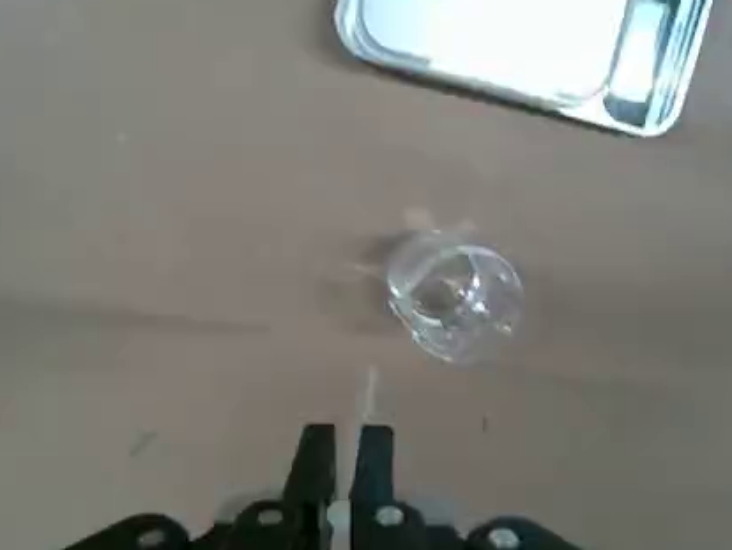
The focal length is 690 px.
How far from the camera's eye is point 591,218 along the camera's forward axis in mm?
411

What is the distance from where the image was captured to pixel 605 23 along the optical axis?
352 millimetres

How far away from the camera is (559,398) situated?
1.420 ft

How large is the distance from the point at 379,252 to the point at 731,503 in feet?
1.00

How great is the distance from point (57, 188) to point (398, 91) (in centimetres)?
19.1

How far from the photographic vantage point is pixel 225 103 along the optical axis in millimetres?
369

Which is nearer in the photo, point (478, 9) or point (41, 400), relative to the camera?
point (478, 9)

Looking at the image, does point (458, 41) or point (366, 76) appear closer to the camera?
point (458, 41)

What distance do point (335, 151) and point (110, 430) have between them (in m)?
0.20

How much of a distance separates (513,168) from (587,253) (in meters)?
0.07

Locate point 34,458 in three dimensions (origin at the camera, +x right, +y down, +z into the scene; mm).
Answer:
(-186, 103, 395)

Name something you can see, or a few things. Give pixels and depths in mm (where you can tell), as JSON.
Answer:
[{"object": "beaker", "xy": [453, 299]}, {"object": "thin pale rod", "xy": [368, 395], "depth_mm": 415}]

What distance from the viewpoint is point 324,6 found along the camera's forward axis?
0.36 m

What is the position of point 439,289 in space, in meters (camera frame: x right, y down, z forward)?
(0.044, 0.008, 0.407)

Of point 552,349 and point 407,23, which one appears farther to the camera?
point 552,349

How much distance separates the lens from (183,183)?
14.75 inches

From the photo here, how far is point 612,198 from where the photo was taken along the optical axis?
0.41m

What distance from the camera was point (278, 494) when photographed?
1.377 ft
